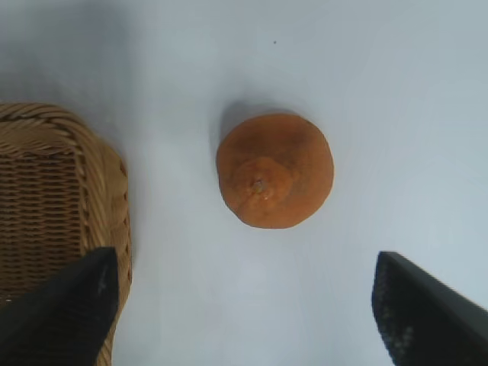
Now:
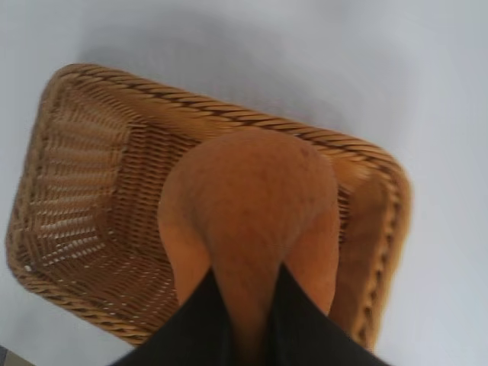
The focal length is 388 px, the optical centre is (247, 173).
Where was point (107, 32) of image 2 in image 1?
out of view
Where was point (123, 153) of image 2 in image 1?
out of view
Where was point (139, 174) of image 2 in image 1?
out of view
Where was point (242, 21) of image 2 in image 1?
out of view
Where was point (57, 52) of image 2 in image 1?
out of view
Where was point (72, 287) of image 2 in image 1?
out of view
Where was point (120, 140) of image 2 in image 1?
out of view
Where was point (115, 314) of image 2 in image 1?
out of view
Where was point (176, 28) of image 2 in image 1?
out of view
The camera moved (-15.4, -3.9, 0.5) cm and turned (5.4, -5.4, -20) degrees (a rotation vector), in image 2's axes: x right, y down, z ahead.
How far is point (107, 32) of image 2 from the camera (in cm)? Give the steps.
Same point in image 1: out of view, so can't triangulate
Estimated depth ~ 38.5 cm
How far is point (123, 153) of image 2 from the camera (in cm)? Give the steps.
Same point in image 1: out of view, so can't triangulate
Estimated depth ~ 37.0 cm
